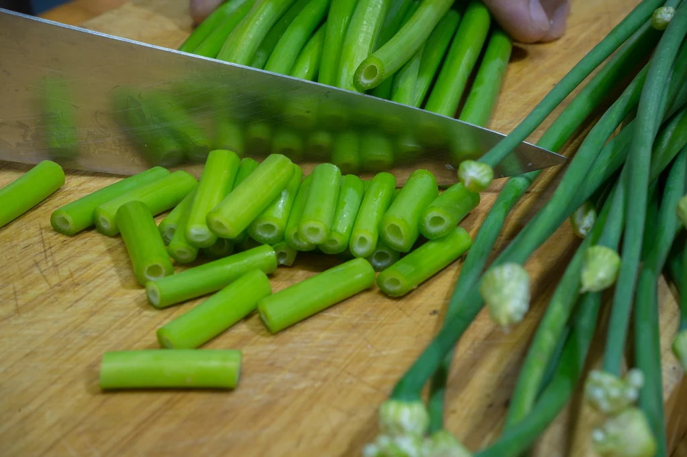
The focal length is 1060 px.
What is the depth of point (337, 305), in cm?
29.4
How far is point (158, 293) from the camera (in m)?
0.287
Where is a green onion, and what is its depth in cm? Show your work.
Pixel: (170, 368)
Endpoints: (100, 370), (240, 367)
Apparent span = √((240 - 100)² + (370 - 367)²) = 140 px
True span ≈ 3.5 cm
Distance from the camera = focal length · true span / apparent span = 1060 · 3.5 / 140 = 26.5 cm
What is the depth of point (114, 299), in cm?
29.8
